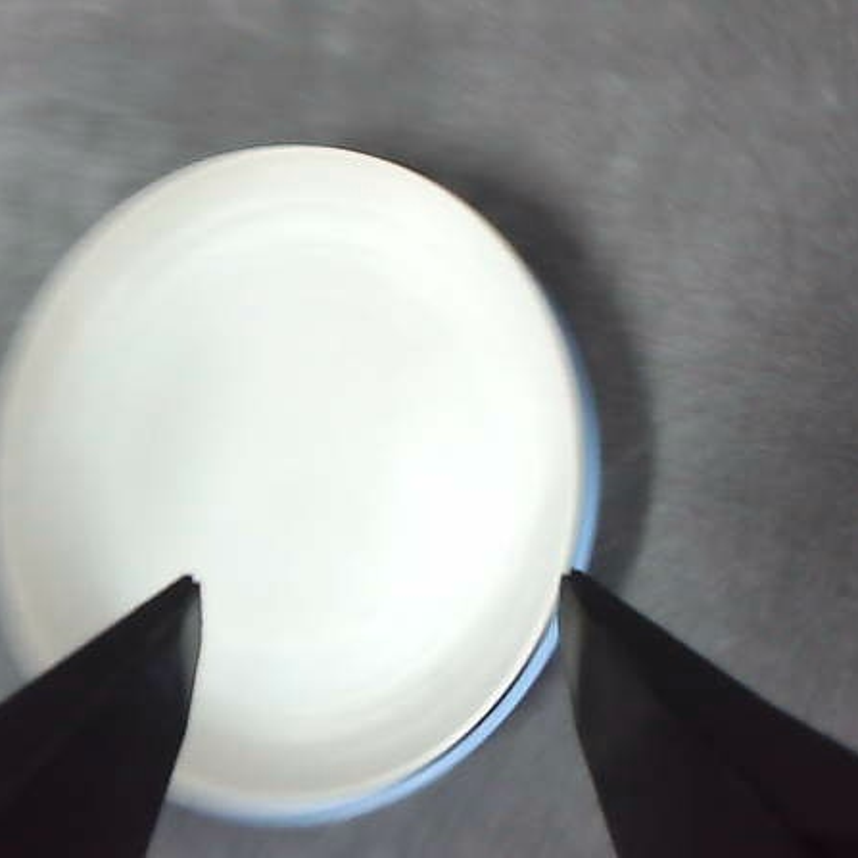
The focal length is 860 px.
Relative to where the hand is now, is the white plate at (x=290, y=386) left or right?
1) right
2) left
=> 2
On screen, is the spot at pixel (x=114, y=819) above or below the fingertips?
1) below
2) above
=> 1
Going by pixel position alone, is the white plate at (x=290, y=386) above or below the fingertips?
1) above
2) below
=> 1
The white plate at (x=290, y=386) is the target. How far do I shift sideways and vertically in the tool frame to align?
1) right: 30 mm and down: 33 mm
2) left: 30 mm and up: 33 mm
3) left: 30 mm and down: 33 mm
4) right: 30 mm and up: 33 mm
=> 3
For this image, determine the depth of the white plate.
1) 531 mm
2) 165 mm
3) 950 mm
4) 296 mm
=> 4
